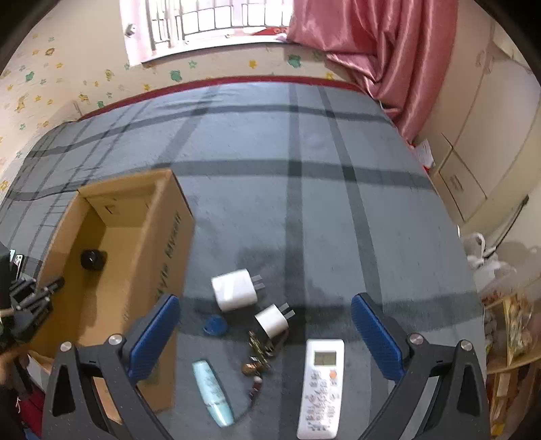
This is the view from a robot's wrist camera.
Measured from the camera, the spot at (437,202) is 35.0 cm away.
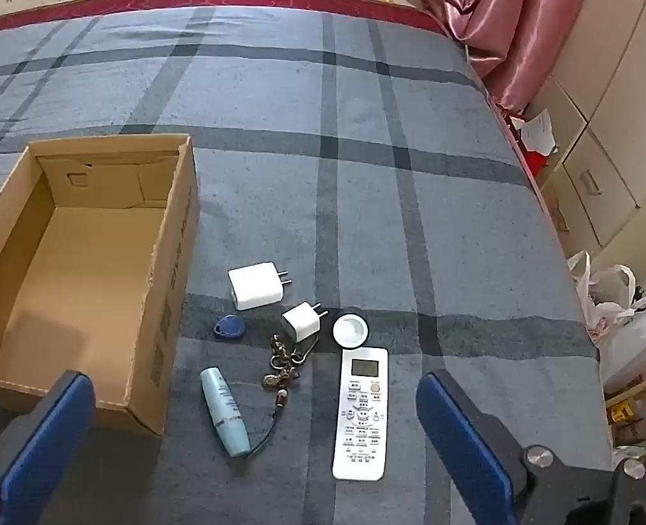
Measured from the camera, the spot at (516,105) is 129.3 cm away.
